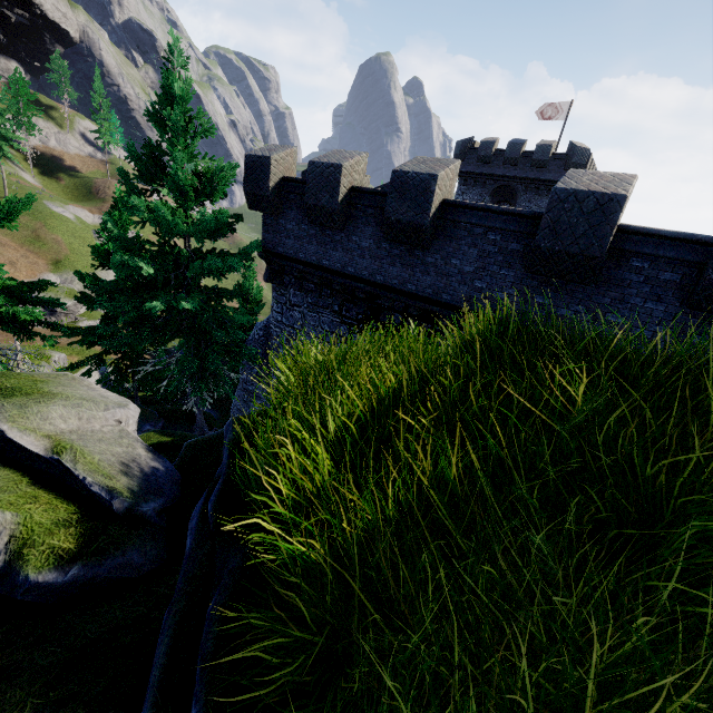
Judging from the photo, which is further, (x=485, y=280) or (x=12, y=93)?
(x=12, y=93)

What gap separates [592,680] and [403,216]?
381 inches

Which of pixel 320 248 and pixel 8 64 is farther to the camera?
pixel 8 64

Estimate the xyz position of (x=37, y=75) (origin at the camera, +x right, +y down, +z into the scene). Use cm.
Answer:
(-6564, -5785, 7331)

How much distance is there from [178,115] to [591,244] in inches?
441

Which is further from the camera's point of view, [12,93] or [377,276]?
[12,93]

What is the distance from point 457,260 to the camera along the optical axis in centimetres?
948

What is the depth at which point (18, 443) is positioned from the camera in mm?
3596

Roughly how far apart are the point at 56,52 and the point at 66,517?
93336mm

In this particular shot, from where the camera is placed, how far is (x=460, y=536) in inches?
71.0

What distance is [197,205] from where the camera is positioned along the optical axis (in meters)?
11.7

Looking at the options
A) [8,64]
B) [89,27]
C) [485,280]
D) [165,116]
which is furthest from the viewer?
[89,27]

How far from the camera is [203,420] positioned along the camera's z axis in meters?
15.1

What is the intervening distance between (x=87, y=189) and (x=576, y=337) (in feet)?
262

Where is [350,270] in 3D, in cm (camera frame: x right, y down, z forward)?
(-20, -280, 1155)

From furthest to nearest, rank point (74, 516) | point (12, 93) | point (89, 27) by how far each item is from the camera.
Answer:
point (89, 27) → point (12, 93) → point (74, 516)

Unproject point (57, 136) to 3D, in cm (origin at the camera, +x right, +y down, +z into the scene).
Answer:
(-5401, -3973, 6438)

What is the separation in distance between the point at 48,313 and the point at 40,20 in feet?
228

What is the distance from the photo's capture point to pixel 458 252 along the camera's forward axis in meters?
9.42

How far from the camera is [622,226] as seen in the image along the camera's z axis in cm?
738

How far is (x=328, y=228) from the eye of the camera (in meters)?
11.7

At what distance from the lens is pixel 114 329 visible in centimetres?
1237

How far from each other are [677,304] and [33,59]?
108 metres
